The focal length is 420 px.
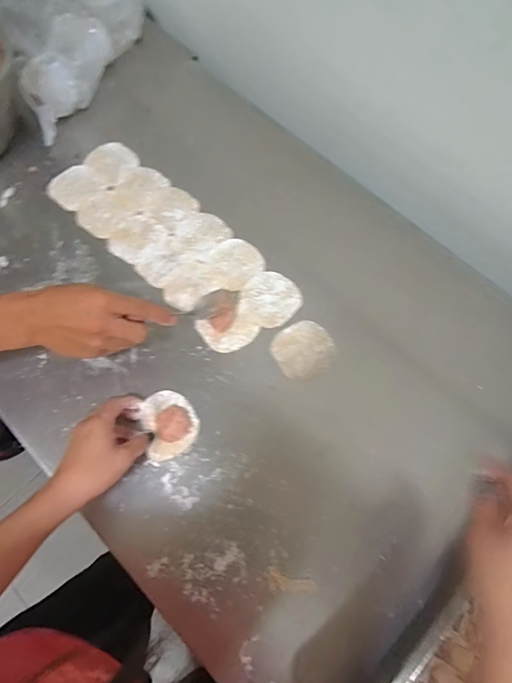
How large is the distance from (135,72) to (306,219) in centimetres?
41.2

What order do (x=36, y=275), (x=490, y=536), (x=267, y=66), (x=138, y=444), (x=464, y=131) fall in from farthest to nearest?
(x=267, y=66) → (x=464, y=131) → (x=36, y=275) → (x=138, y=444) → (x=490, y=536)

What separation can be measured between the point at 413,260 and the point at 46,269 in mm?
639

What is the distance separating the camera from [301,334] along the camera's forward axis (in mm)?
565

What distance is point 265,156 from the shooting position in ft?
2.67

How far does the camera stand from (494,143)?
78.4 centimetres

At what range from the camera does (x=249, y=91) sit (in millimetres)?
1186

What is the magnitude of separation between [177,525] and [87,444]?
145 mm

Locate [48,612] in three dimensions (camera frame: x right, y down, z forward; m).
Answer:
(-0.303, 0.395, 0.606)

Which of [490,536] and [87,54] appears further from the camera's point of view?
[87,54]

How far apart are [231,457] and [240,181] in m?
0.55

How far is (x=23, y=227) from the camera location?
2.015ft

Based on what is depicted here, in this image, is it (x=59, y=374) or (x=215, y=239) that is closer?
(x=59, y=374)

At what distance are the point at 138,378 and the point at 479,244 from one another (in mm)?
693

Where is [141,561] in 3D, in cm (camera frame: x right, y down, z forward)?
(-12.7, 24.3, 46.1)

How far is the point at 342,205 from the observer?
0.85 m

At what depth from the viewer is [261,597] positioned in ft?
1.48

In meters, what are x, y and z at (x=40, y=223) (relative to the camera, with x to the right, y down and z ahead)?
(-0.317, -0.174, 0.612)

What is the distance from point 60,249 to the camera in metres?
0.60

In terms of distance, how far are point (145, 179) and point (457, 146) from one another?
0.62 metres

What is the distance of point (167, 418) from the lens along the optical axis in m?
0.51

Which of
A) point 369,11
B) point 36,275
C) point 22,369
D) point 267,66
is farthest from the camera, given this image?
point 267,66
